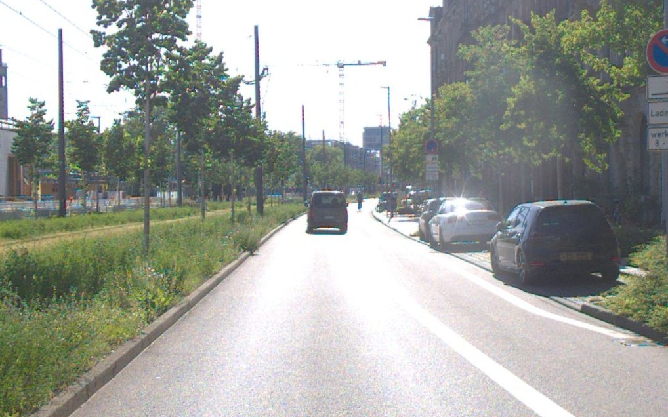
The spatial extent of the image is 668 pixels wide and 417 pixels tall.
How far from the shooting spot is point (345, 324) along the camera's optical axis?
13.1 meters

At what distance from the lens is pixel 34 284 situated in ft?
44.5

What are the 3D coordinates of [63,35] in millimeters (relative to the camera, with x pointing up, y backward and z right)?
(8451, -54277, -13854)

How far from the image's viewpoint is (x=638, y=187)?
3693cm

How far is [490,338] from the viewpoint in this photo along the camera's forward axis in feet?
38.7

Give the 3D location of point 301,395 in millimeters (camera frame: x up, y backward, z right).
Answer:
(-1393, -8291, -252)

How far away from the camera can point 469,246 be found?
30550 mm

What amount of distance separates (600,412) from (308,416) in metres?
2.17

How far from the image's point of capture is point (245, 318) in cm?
1351

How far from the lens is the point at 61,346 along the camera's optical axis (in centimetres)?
807

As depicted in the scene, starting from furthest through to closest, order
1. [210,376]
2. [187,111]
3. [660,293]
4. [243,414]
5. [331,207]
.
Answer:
[331,207] > [187,111] > [660,293] > [210,376] > [243,414]

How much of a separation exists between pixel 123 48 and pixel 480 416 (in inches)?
525

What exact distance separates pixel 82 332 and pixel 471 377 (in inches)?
132

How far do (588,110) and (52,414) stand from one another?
24.6 meters

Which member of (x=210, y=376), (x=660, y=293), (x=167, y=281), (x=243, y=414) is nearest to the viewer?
(x=243, y=414)

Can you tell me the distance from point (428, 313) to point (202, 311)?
3.04 metres

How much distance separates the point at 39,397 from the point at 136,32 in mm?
12578

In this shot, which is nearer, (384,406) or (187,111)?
(384,406)

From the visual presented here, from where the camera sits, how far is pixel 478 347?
1124 cm

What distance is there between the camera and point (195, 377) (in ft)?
29.9

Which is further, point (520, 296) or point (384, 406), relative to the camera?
point (520, 296)

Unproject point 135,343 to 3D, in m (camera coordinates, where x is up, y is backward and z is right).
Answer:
(-1.24, -10.26, -1.91)

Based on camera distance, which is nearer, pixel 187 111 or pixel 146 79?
pixel 146 79
